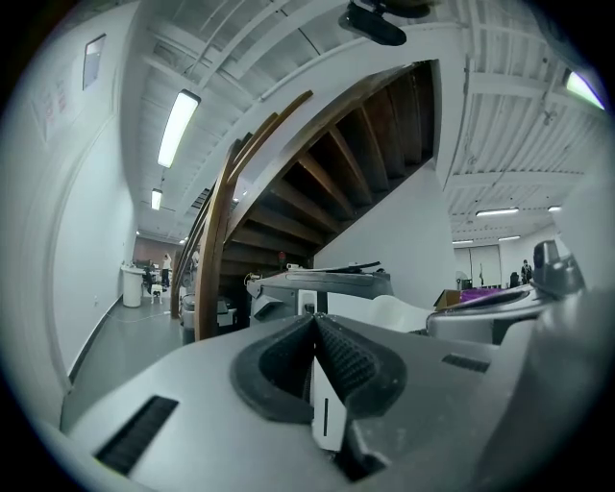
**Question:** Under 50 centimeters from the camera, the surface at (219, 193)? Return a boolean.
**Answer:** False

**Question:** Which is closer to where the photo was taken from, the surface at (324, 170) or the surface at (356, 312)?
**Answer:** The nearer one is the surface at (356, 312).

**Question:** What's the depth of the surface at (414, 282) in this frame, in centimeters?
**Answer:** Looks like 142.0 centimeters.

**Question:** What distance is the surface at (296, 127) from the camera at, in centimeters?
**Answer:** It's roughly 96.9 centimeters from the lens.

